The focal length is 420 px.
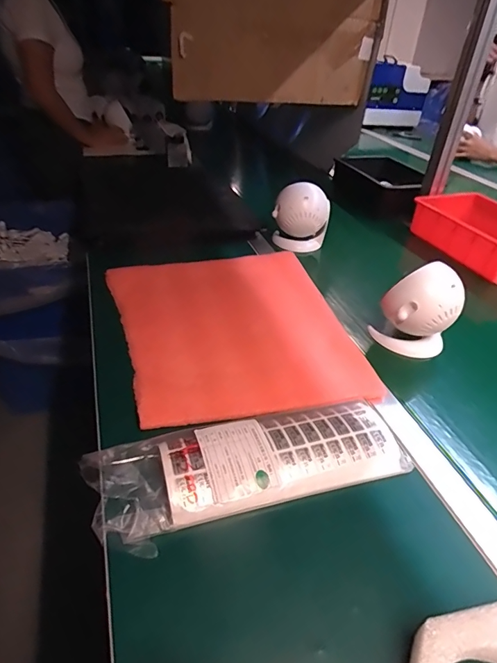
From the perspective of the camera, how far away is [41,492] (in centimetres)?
142.2

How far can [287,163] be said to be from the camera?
173.2 centimetres

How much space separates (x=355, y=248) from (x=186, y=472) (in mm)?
941

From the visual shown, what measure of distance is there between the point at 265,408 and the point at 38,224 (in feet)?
4.402

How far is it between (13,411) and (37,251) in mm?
542

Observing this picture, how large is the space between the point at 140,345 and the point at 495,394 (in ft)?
1.828

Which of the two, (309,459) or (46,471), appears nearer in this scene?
(309,459)

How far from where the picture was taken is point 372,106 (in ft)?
6.559

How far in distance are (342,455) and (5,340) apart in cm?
113.5

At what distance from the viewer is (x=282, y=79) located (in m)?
1.189

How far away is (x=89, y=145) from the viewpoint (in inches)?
56.14

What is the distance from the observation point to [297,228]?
90.6cm

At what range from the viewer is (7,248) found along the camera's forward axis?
143.4 centimetres

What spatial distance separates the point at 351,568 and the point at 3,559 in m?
1.401

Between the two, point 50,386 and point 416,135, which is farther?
point 416,135

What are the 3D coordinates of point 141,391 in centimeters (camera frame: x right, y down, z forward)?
(-13.6, 7.7, 53.7)

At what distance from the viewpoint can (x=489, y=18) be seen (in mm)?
842

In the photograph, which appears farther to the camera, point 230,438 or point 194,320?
point 194,320

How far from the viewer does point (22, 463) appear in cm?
140.3

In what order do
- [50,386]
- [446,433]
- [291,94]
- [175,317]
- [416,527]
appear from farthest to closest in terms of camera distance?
[50,386], [291,94], [175,317], [446,433], [416,527]

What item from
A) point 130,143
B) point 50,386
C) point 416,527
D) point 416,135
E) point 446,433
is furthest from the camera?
point 416,135

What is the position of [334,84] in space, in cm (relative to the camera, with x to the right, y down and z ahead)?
(23.7, -67.6, 114.8)

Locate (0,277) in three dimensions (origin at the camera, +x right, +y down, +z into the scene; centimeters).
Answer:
(-66.1, -14.3, 111.6)
